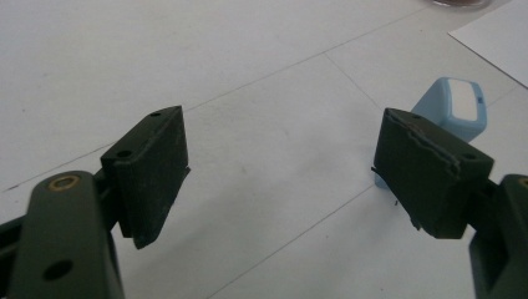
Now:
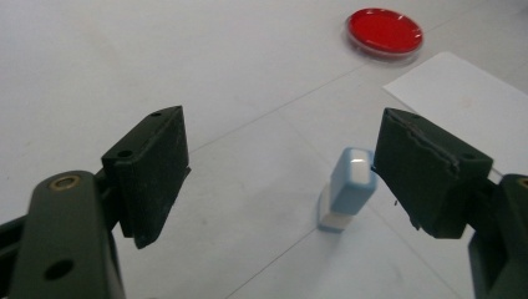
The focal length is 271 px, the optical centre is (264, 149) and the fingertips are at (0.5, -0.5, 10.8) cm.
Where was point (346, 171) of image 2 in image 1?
[443, 104]
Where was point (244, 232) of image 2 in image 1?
[290, 183]
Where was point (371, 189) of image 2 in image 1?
[480, 128]
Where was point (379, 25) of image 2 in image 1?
out of view
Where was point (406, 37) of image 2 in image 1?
out of view
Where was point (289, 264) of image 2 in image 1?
[343, 222]
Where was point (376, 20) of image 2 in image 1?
out of view
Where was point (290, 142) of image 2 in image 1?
[342, 88]
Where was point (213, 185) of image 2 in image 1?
[253, 130]
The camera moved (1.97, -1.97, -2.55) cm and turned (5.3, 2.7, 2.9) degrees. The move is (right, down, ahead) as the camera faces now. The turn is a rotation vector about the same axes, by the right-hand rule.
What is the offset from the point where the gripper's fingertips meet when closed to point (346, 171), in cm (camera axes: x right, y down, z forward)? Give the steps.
Same point in image 1: (443, 104)
Lens distortion: small
Without the rotation = (443, 104) rotated by (-5.3, -2.7, -2.9) degrees = (421, 122)
Shift in x = 421 - 346 = 75 px
Pixels from centre = 421 - 264 = 157 px
Depth = (focal length × move right - pixels from centre × move ahead) / shift = (271 × 1.97 - 157 × (-2.55)) / 75 = (533.87 - (-400.35)) / 75 = 934.22 / 75 = 12.5 cm
Right of the camera = (x - centre x) × depth / focal length = (346 - 264) × 12.5 / 271 = 3.8 cm
Down from the camera = (y - centre y) × depth / focal length = (171 - 149) × 12.5 / 271 = 1.0 cm
From the fingertips = (right, down, depth) - fingertips = (3.8, 1.0, 12.5) - (0.5, -0.5, 10.8) = (3.3, 1.5, 1.7) cm
Between the fingers? no
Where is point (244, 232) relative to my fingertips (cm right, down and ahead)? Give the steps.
Same point in image 1: (290, 183)
Lens distortion: small
Without the rotation = (290, 183) rotated by (-5.3, -2.7, -2.9) degrees = (280, 208)
Shift in x = 280 - 244 = 36 px
Pixels from centre = 280 - 264 = 16 px
Depth = (focal length × move right - pixels from centre × move ahead) / shift = (271 × 1.97 - 16 × (-2.55)) / 36 = (533.87 - (-40.8)) / 36 = 574.67 / 36 = 16.0 cm
Right of the camera = (x - centre x) × depth / focal length = (244 - 264) × 16.0 / 271 = -1.2 cm
Down from the camera = (y - centre y) × depth / focal length = (232 - 149) × 16.0 / 271 = 4.9 cm
From the fingertips = (right, down, depth) - fingertips = (-1.2, 4.9, 16.0) - (0.5, -0.5, 10.8) = (-1.7, 5.4, 5.2) cm
Between the fingers? no
